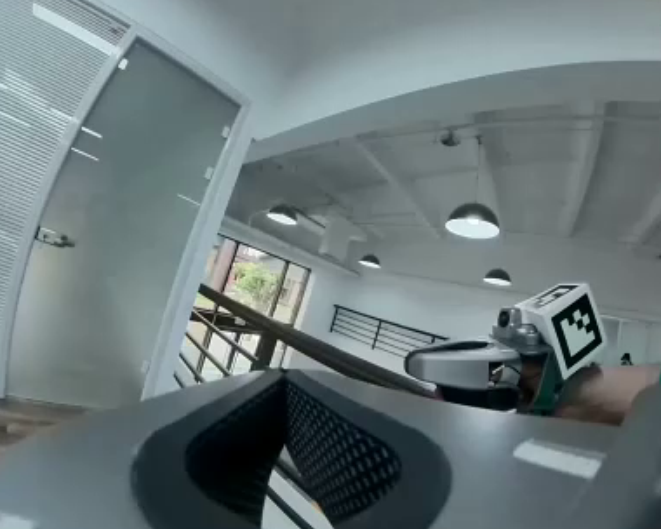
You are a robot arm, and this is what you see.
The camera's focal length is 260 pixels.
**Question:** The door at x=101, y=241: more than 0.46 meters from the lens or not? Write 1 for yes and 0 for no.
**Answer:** 1

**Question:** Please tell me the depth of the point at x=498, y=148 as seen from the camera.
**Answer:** Estimated at 3.0 meters.

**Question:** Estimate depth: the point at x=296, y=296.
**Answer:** Its depth is about 7.1 meters.

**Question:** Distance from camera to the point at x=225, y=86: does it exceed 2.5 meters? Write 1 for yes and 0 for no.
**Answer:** 0

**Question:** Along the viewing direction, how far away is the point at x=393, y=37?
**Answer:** It's 1.2 meters away.

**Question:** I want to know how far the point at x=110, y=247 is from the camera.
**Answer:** 1.2 meters or so.

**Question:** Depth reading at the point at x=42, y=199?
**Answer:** Close to 0.8 meters.

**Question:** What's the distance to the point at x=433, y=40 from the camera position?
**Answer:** 1.1 meters.

